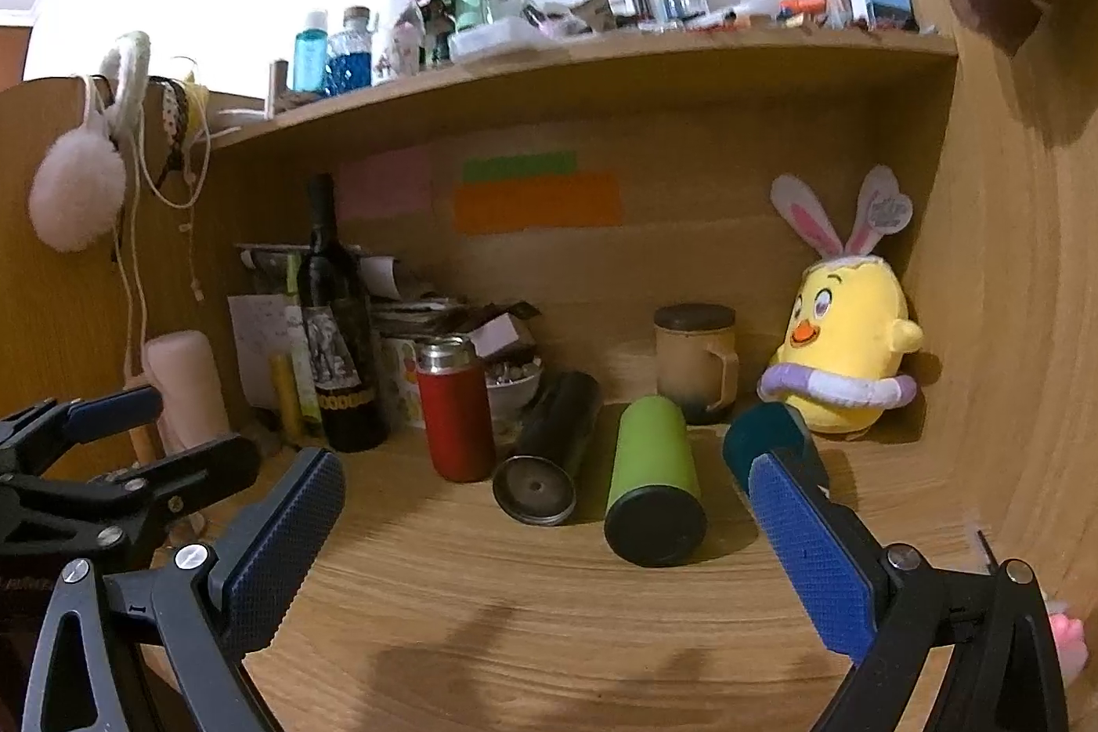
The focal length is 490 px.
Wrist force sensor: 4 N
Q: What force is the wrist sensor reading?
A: The wrist sensor is reading 4 N.
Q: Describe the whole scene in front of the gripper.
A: The gripper is facing a wooden desk nook with a shelf above it that holds small bottles and clutter. Several bottles and cups stand or lie on the desk surface, along with a plush toy on the right. Soft items and cords hang on the left side, and coloured paper is stuck to the back panel.
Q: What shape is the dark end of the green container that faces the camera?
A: It is round, like a disc.
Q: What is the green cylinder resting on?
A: The wooden desk surface
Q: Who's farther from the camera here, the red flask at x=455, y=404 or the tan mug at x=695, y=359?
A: tan mug
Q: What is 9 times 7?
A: 63
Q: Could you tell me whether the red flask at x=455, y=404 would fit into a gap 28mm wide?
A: no
